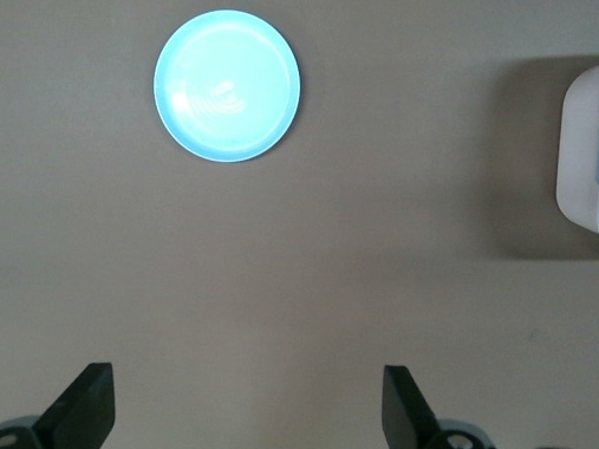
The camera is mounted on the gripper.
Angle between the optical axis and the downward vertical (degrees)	11
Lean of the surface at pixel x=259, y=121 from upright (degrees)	87
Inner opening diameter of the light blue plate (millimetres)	168
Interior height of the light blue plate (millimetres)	10
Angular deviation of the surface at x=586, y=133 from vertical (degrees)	9
